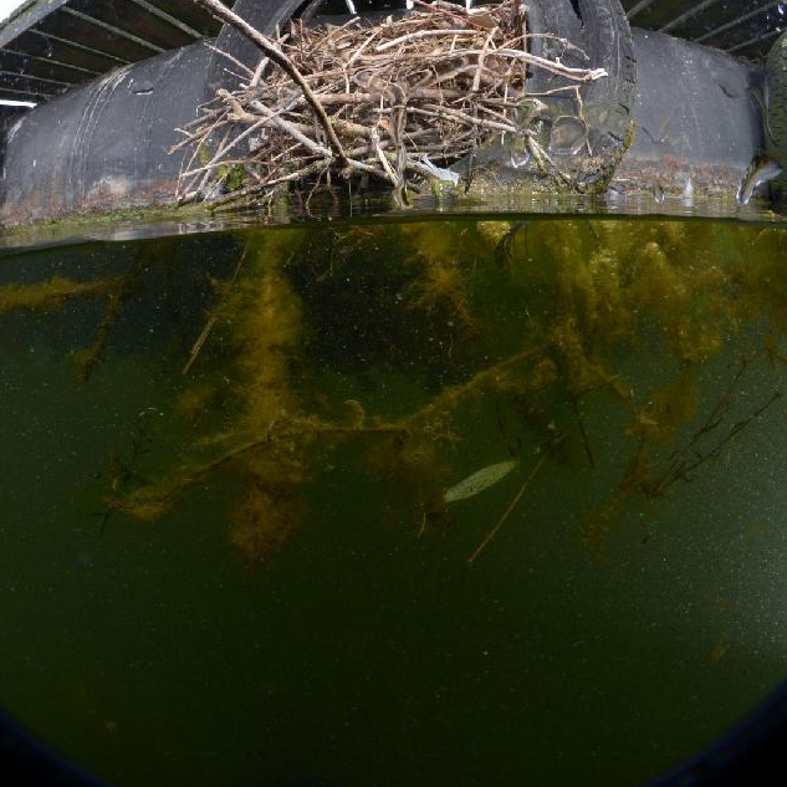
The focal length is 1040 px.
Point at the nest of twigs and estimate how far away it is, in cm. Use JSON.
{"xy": [373, 103], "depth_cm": 142.8}
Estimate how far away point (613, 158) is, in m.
1.345
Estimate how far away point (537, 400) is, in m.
1.110
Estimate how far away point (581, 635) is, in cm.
114.1
